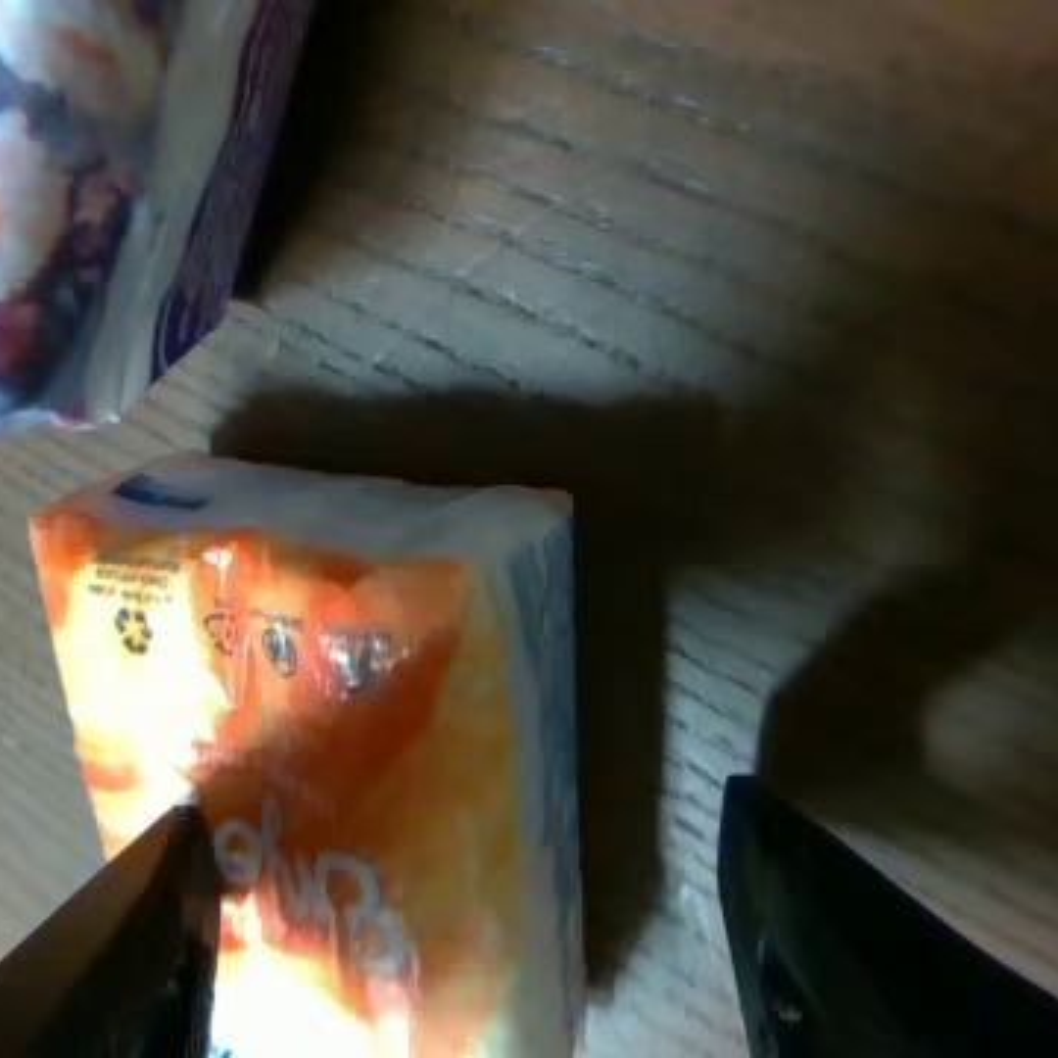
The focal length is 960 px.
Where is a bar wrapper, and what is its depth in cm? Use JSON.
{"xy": [315, 621], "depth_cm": 7.9}
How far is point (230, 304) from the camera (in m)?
0.106
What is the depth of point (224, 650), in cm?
8.4
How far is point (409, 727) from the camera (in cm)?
7.9
